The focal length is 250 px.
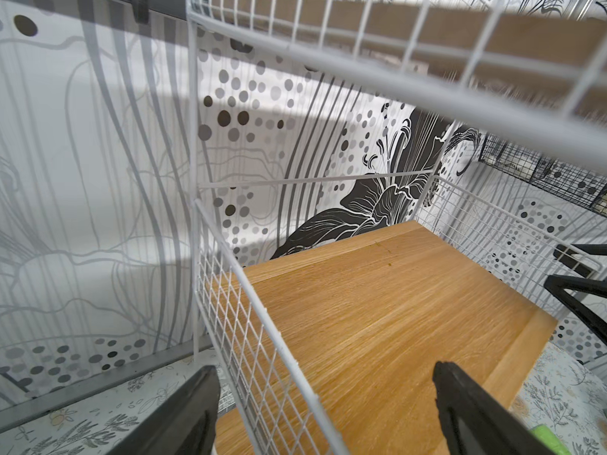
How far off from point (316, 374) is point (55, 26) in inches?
11.61

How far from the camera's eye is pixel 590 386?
0.53 meters

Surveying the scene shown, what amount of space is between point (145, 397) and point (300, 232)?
0.30 metres

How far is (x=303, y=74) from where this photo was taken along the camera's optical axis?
31.4cm

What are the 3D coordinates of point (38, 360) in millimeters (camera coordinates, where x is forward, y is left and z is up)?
(325, 307, -145)

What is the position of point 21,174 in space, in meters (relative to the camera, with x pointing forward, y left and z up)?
(0.237, 0.236, 0.041)

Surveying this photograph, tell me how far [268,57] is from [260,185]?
0.15 metres

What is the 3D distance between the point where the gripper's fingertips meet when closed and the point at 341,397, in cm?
7.9

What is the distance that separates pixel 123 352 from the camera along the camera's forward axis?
1.246ft

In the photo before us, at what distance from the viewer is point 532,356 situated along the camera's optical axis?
0.21m

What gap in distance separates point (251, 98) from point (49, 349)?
36.3cm

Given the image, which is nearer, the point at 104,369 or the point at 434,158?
the point at 104,369

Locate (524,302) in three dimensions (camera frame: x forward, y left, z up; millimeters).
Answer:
(271, -253, -79)

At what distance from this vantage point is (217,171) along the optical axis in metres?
0.33

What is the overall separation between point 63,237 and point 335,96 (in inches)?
13.59

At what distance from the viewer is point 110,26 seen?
215mm

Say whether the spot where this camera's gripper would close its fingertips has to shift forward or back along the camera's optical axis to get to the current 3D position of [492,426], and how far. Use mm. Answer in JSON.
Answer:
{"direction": "back", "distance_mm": 38}

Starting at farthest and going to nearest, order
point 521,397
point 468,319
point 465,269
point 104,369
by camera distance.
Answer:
point 521,397, point 104,369, point 465,269, point 468,319

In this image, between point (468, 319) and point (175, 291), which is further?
point (175, 291)

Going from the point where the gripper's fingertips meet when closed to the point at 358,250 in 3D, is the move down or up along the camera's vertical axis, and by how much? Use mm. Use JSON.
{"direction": "up", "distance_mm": 26}

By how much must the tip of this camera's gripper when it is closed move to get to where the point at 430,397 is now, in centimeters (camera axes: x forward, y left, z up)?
(7.1, -7.8, -5.7)

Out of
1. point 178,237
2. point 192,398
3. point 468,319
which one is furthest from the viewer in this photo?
point 178,237

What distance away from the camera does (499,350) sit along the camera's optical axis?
20.9cm

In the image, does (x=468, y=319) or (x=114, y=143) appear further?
(x=114, y=143)

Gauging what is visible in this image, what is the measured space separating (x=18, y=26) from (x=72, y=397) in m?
0.37

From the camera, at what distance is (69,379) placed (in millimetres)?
355

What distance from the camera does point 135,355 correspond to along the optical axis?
39.2 cm
